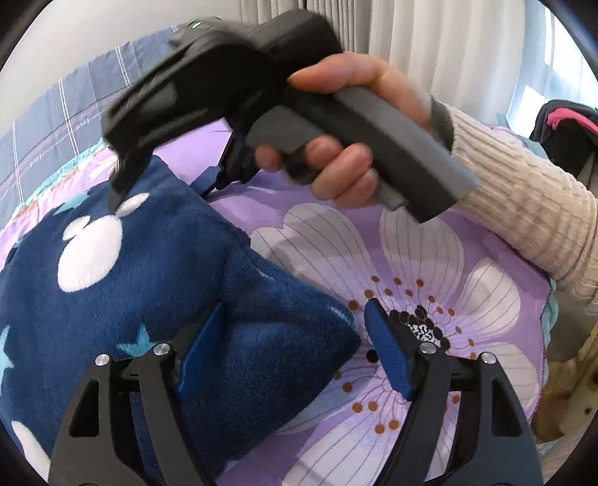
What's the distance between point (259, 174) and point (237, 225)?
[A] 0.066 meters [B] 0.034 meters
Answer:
A
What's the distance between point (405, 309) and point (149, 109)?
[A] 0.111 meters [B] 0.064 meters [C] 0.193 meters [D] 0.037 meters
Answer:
C
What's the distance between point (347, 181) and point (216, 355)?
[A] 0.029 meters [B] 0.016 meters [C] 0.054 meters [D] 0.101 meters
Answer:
D
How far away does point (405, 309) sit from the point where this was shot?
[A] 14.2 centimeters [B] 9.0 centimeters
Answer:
A
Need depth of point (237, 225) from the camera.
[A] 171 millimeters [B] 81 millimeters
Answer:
A
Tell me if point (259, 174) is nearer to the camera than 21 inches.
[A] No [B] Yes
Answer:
B
